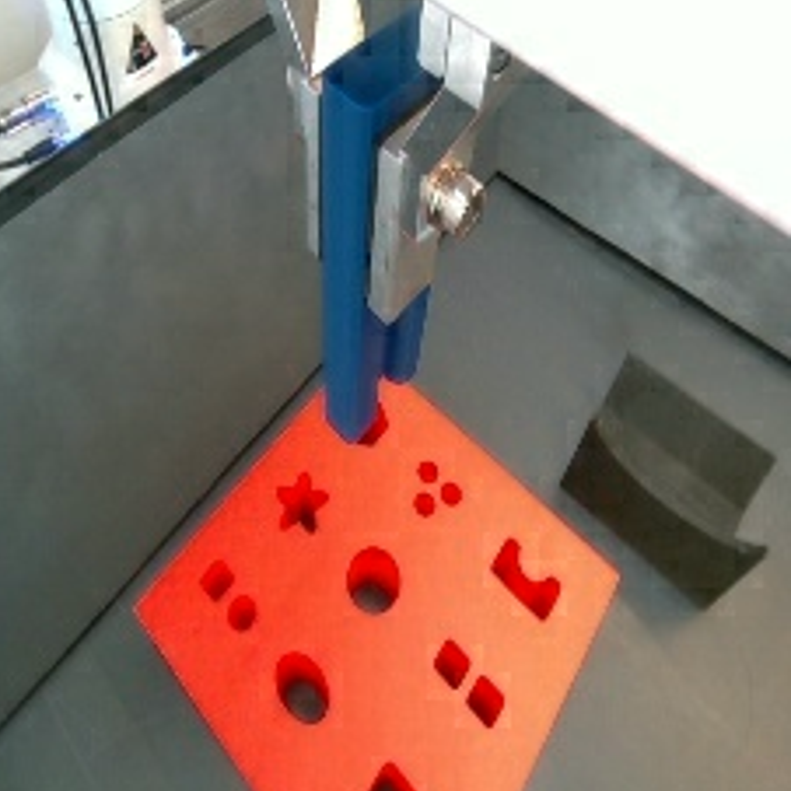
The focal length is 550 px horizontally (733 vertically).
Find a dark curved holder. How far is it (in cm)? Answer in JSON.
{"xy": [670, 477], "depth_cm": 44.4}
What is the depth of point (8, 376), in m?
0.367
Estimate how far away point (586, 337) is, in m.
0.523
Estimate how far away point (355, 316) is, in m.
0.148
